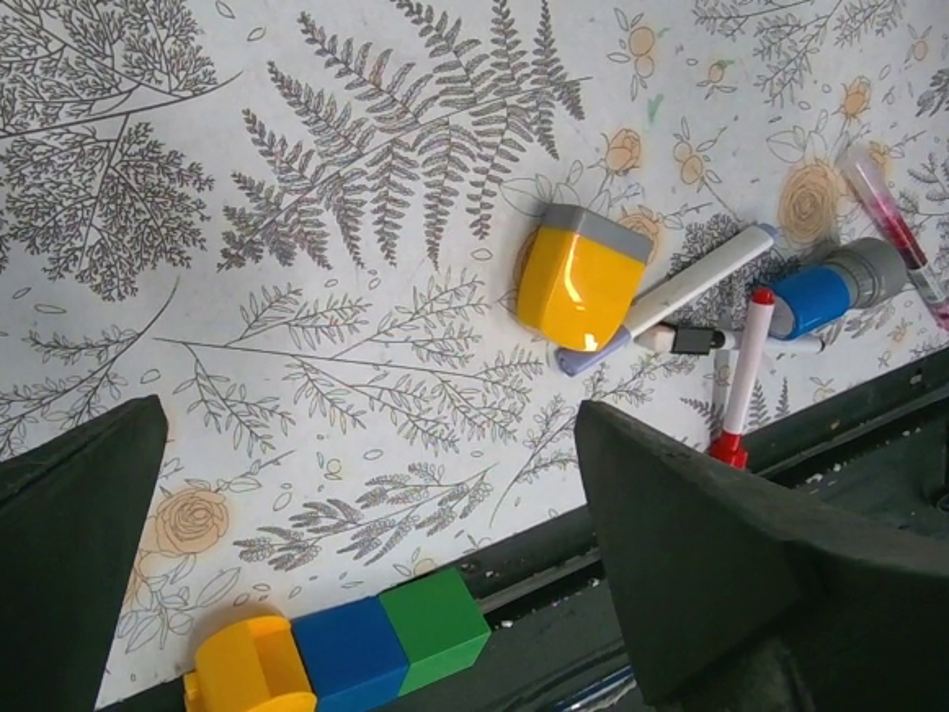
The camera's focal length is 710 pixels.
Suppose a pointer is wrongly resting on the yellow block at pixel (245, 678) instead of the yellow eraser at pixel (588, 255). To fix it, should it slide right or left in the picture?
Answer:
right
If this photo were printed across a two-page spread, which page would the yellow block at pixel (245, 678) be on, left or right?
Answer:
left
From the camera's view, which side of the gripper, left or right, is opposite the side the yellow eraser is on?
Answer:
left
